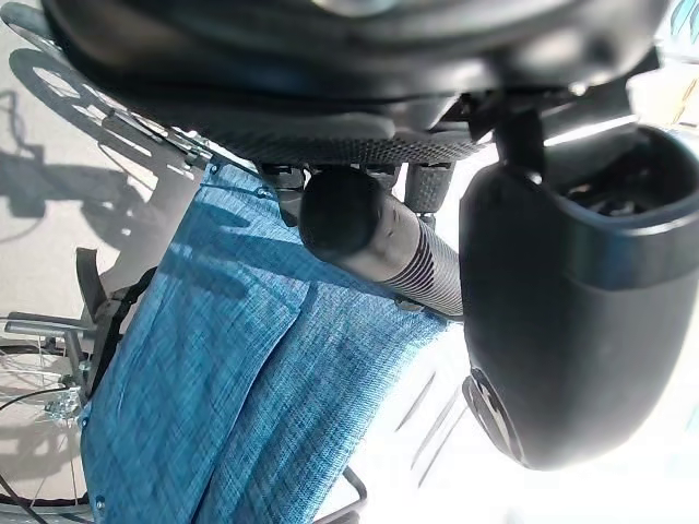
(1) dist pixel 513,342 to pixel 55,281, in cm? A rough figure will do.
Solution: Pixel 513,342 and pixel 55,281 are 91 cm apart.
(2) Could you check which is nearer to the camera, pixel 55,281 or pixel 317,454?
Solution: Weighing pixel 55,281 against pixel 317,454 for camera distance, the nearer is pixel 317,454.
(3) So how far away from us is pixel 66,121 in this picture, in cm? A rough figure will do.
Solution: The image puts pixel 66,121 at a depth of 60 cm.
